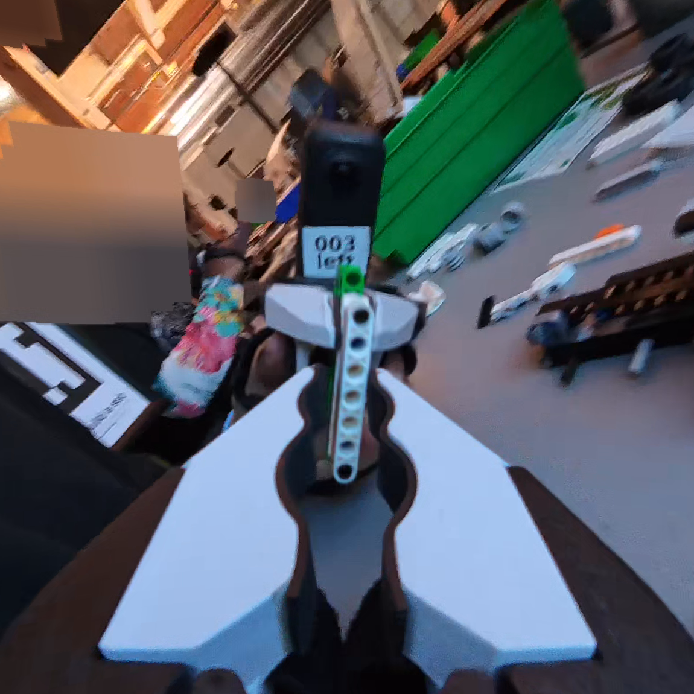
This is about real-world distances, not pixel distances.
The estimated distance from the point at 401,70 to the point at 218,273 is 4372mm.
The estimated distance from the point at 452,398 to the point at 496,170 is 366mm.
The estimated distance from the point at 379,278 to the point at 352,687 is 515mm.
